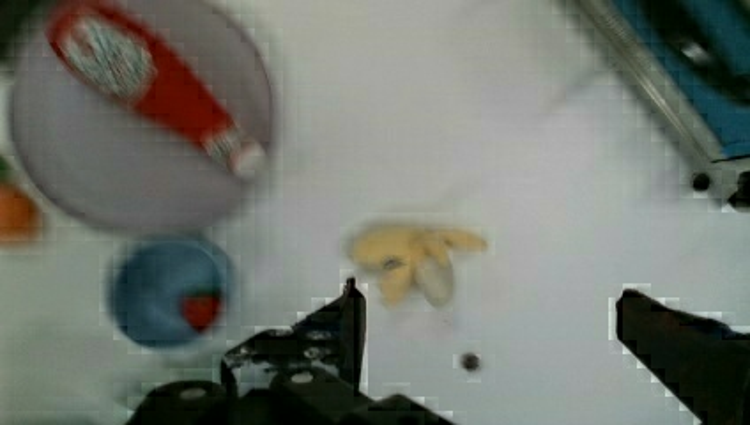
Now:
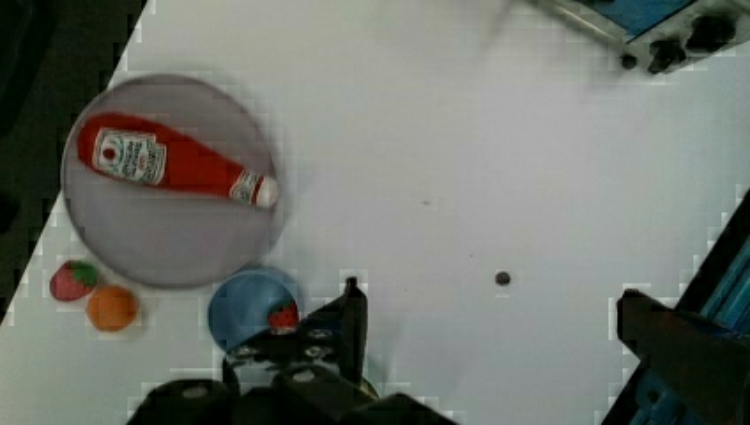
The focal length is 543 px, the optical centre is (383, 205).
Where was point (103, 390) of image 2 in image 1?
out of view
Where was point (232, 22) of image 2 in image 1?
out of view
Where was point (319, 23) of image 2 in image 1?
out of view
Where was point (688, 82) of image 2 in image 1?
out of view
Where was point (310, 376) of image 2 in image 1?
on the gripper
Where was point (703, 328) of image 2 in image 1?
on the gripper
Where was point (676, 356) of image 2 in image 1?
on the gripper
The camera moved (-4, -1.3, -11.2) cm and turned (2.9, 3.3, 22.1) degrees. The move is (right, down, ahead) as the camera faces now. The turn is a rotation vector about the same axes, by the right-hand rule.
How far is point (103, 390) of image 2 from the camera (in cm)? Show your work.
Match in image 1: out of view, so can't triangulate
Estimated depth ≈ 59.6 cm
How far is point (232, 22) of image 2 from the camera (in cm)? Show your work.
Match in image 1: out of view, so can't triangulate
Estimated depth ≈ 58.9 cm
